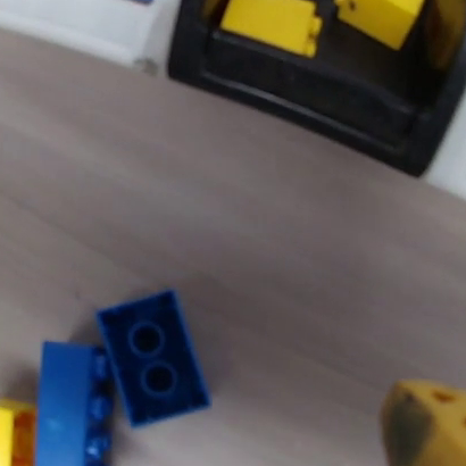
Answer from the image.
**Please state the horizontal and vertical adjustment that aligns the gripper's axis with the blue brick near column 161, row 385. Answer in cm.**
Left 1.0 centimeters / down 6.3 centimeters.

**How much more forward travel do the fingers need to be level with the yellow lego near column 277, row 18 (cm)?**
15.5 centimeters.

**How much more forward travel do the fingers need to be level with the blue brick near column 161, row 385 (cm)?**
5.9 centimeters.

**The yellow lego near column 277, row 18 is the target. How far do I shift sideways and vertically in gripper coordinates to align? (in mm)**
Right 41 millimeters / up 57 millimeters.

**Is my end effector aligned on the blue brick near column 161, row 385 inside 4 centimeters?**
No.

